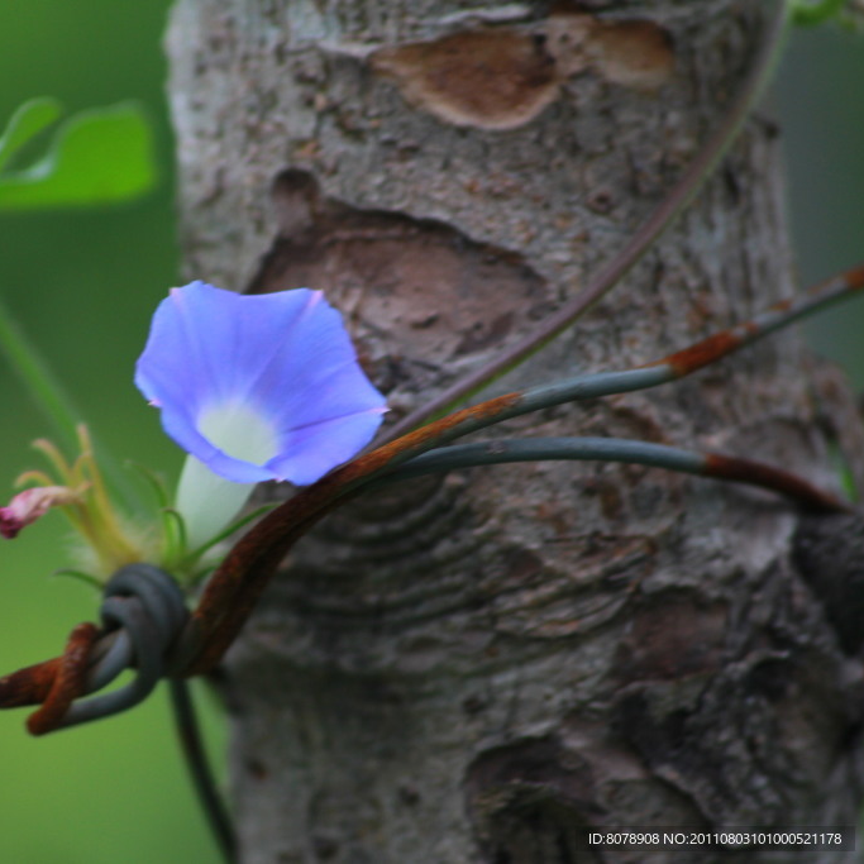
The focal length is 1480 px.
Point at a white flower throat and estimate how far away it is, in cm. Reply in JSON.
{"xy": [211, 487], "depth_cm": 25.0}
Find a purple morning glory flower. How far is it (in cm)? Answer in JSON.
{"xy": [257, 383], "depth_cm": 23.8}
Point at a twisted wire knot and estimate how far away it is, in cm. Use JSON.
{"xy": [118, 649], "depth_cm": 24.1}
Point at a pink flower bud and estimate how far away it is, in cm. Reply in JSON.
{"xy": [32, 507], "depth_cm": 24.5}
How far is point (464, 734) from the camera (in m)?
0.274
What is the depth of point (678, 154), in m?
0.280
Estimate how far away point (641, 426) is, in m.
0.272
